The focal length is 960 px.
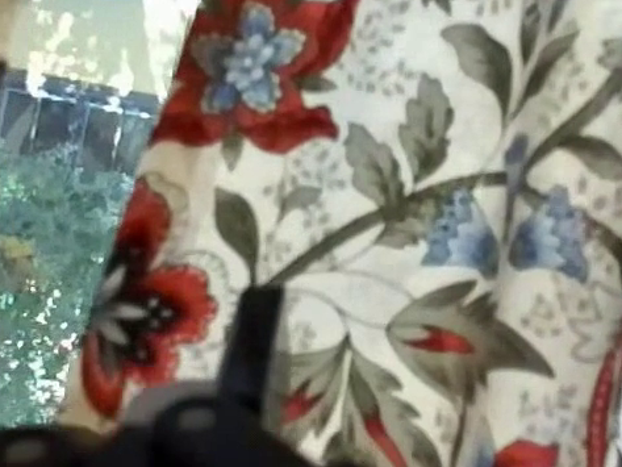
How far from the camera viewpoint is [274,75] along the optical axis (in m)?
0.197

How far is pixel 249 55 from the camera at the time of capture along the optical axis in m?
0.197

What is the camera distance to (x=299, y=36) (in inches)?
7.69

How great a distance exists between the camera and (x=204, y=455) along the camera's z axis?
109 millimetres

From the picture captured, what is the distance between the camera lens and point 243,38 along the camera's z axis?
197 mm
